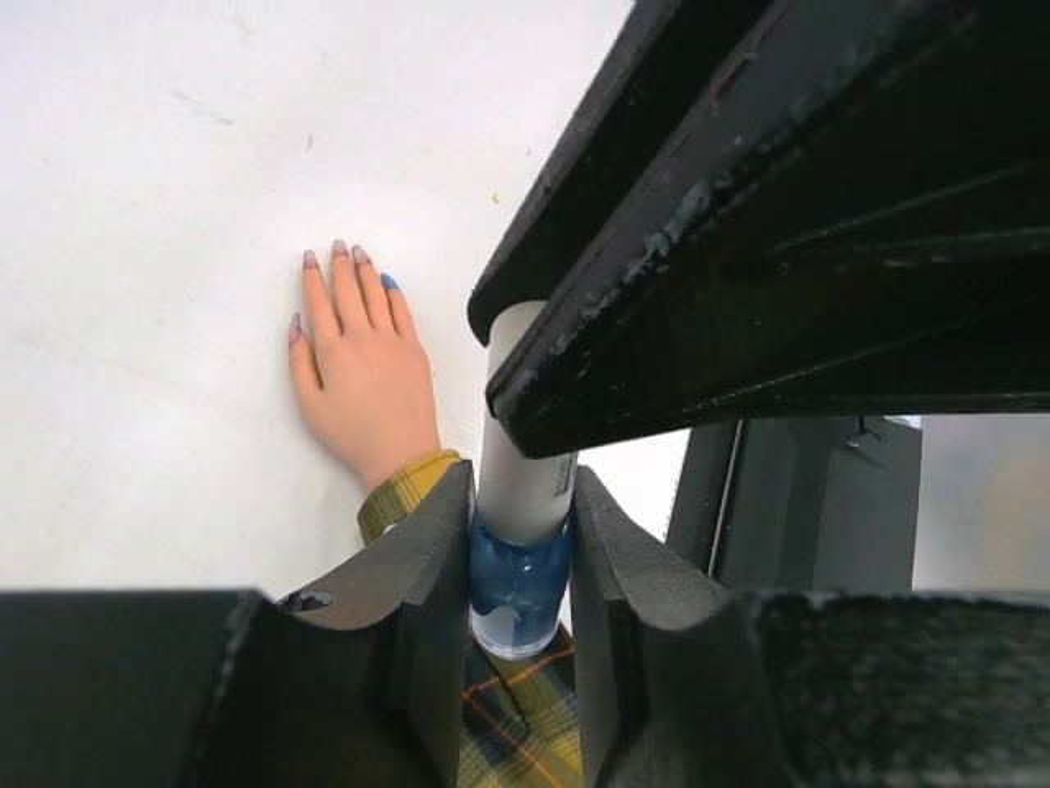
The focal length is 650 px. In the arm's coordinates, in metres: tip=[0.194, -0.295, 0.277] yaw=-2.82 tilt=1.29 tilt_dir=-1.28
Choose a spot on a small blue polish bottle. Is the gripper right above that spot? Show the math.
Small blue polish bottle: pixel (519, 588)
Spot straight below the gripper: (521, 477)
Offset right in the image ≈ -0.003 m
Offset up in the image ≈ -0.028 m
Image right, in the arm's axes = (cos(yaw), sin(yaw)) = (cos(-2.82), sin(-2.82)) = (-0.949, -0.316)
Image up, in the arm's axes = (-sin(yaw), cos(yaw)) = (0.316, -0.949)
Move = offset right × image right + offset up × image up = -0.003 × (-0.949, -0.316) + (-0.028) × (0.316, -0.949) = (-0.006, 0.028) m
New position = tip + move = (0.194, -0.295) + (-0.006, 0.028) = (0.188, -0.267) m
Distance to move = √((-0.006)² + 0.028²) = 0.029 m
Lined up (within 0.02 m)? 0.029 ≥ 0.02, so no
